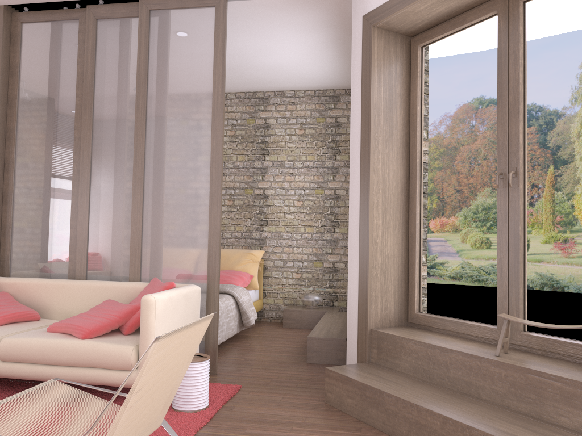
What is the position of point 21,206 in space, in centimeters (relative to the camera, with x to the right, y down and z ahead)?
(-249, -10, 465)

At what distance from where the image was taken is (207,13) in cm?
433

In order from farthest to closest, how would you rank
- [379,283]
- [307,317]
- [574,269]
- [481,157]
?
[307,317] → [379,283] → [481,157] → [574,269]

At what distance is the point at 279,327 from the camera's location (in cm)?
649

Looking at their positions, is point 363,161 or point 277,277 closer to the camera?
point 363,161

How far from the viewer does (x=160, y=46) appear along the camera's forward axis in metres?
4.40

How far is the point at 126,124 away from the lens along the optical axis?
14.7ft

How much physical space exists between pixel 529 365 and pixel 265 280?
462 centimetres

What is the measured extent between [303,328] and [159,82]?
3.57m

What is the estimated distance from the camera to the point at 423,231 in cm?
380

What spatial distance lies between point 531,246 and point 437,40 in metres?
1.70

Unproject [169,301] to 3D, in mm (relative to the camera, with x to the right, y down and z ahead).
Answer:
(-822, 568, 3416)

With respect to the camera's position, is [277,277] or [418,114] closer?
[418,114]

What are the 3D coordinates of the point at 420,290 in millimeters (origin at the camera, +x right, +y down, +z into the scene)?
(980, 547, 3803)

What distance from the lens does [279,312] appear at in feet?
22.8

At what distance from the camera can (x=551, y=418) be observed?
2.50 m

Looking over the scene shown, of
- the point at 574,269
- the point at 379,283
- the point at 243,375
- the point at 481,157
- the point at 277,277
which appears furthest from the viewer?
the point at 277,277

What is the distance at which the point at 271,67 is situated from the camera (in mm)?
6187

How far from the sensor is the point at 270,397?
11.8 ft

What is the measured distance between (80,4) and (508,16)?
12.2 feet

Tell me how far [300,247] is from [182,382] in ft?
12.8

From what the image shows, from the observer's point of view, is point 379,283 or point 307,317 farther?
point 307,317

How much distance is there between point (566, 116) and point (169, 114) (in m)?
3.03
